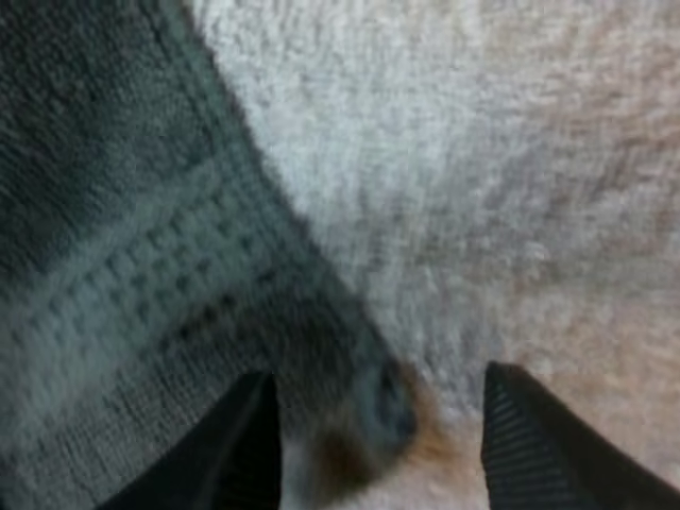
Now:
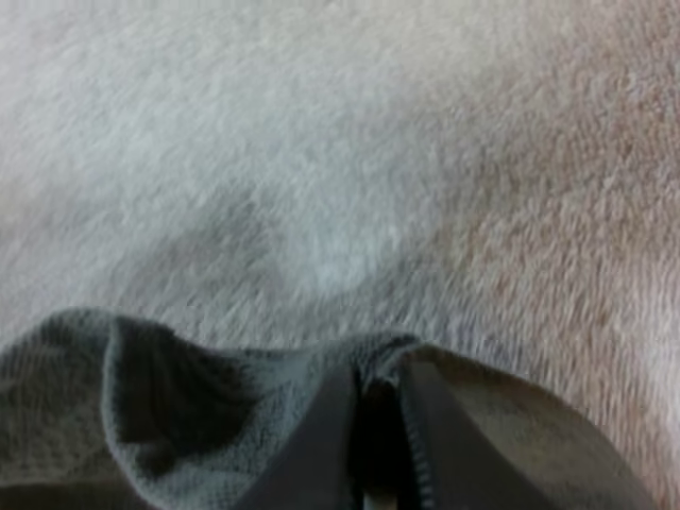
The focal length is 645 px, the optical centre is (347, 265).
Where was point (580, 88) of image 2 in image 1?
out of view
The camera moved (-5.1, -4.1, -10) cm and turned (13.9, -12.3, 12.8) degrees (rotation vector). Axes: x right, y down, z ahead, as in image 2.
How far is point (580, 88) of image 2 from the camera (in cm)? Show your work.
In image 1: out of view, so can't triangulate
Depth ≈ 20.4 cm
